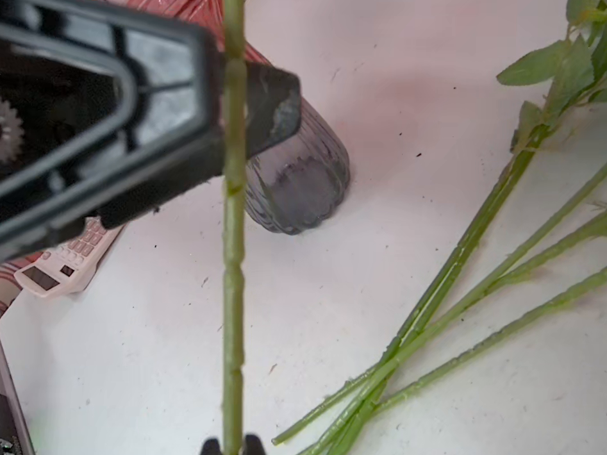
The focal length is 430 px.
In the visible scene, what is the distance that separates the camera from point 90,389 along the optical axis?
0.413 m

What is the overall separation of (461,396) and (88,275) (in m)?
0.431

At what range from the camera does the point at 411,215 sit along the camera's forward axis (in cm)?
35.7

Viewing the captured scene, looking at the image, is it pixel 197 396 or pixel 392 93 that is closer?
pixel 197 396

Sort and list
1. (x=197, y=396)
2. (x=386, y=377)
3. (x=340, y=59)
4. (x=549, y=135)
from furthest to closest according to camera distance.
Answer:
(x=340, y=59) → (x=197, y=396) → (x=549, y=135) → (x=386, y=377)

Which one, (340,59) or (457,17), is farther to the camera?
(340,59)

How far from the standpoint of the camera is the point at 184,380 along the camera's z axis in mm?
368

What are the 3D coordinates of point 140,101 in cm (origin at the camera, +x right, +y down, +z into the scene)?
(-2.7, -1.9, 6.6)

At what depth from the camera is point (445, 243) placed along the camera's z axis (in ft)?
1.094

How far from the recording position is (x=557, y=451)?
0.245 m

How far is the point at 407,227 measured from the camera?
35.3cm

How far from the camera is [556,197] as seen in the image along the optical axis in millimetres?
319

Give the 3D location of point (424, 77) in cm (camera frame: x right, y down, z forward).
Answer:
(10.9, -13.4, 43.0)

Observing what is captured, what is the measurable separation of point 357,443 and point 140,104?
0.270 meters

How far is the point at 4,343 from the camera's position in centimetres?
53.3

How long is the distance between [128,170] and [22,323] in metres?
0.604

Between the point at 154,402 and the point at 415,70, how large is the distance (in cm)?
38.1

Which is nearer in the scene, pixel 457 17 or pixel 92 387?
pixel 92 387

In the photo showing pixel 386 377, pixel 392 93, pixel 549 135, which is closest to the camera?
pixel 386 377

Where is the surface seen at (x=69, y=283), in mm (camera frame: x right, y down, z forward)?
(-288, 65, 487)

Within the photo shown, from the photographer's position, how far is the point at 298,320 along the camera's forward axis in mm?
352

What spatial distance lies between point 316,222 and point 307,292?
60 mm

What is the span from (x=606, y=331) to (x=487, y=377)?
63 mm
